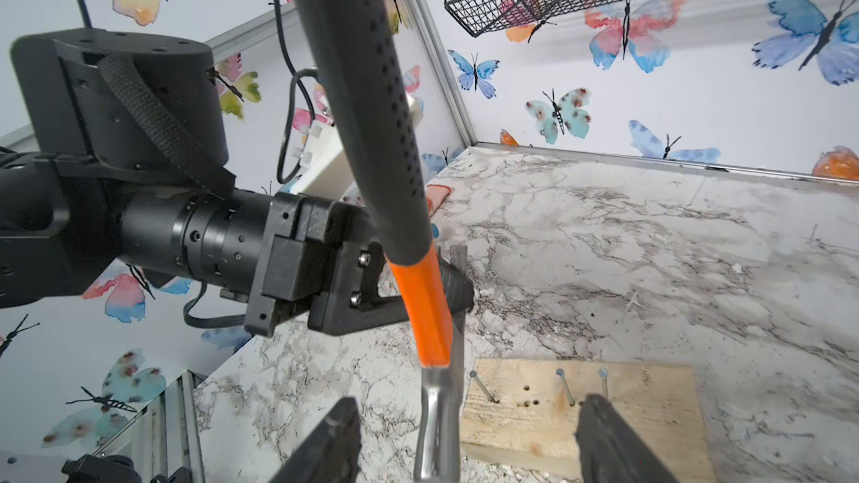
How far is it, along the gripper's heading, from the fingertips to the wooden board seen at <511, 434> (millimetres)? Use a full sentence.
Answer: For the fingertips to be even with the wooden board seen at <511, 434>, the arm must advance 132 millimetres.
Relative to my gripper, is the wooden board seen at <511, 434> on the left or the right? Use a full sentence.
Answer: The wooden board seen at <511, 434> lies to the gripper's right.
What is the up/down distance the TCP must travel in the tool frame to align with the wooden board seen at <511, 434> (millimetres)? Use a full sentence.
Answer: The gripper's vertical error to the wooden board seen at <511, 434>, expressed in its own frame, is 208 millimetres down.
